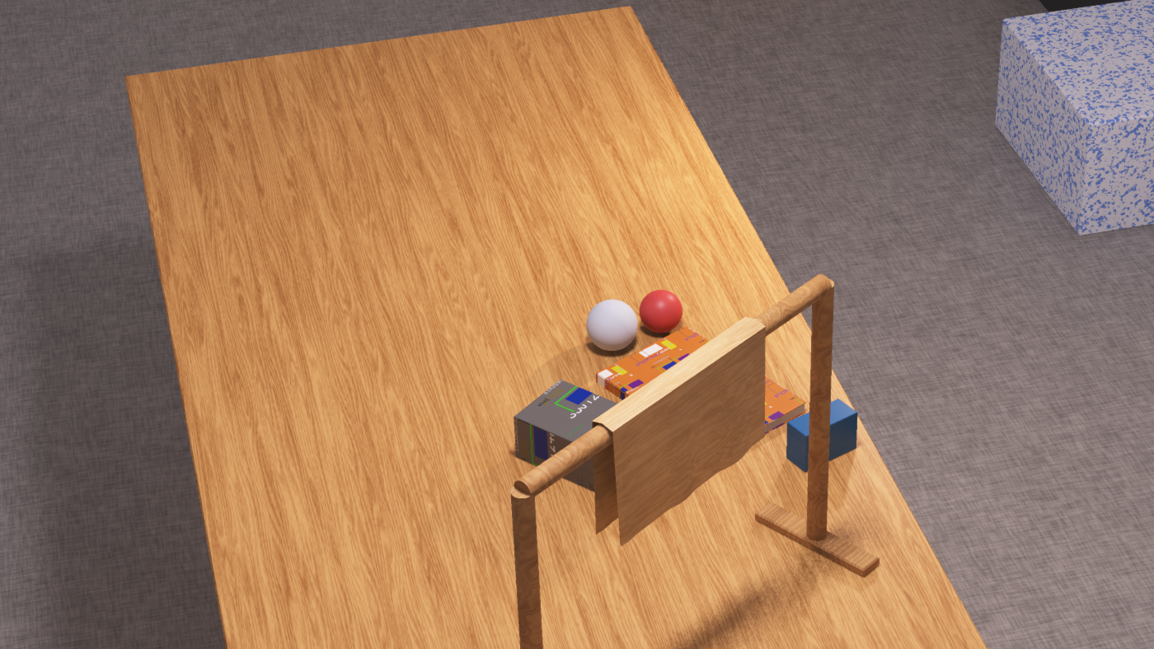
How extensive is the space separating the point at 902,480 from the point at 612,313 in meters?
1.118

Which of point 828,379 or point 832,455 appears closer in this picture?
point 828,379

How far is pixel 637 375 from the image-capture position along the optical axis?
10.366ft

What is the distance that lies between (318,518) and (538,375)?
380mm

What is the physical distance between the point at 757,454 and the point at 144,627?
129.3 cm

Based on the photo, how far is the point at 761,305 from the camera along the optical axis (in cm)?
330.7

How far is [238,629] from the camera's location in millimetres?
2808

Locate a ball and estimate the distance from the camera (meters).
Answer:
(660, 311), 3.224 meters

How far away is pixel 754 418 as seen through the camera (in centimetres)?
266.3

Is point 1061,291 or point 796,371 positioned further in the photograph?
point 1061,291

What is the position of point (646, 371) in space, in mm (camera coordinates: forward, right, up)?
(3166, 89, -59)

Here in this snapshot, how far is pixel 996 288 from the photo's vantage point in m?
4.614

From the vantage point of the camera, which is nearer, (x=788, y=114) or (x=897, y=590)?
(x=897, y=590)

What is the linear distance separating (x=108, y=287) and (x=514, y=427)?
1.887 m

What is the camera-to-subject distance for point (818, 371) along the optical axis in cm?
274.7

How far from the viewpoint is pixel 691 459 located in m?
2.593

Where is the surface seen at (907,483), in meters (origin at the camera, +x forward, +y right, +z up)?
(4.149, 0.550, -0.265)

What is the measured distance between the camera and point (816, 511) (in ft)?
9.381
